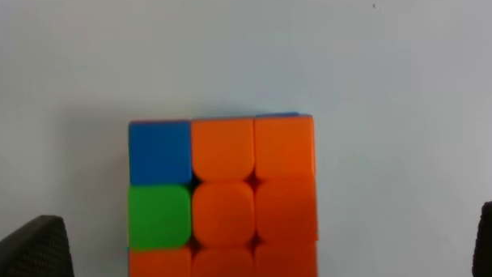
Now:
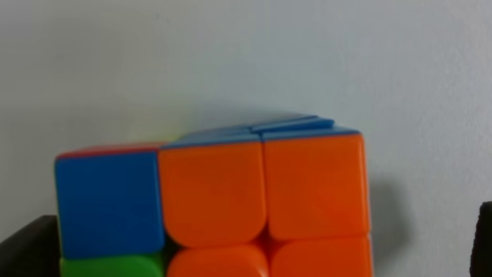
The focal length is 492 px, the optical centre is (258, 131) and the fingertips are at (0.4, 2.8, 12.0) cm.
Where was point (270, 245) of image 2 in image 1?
[255, 184]
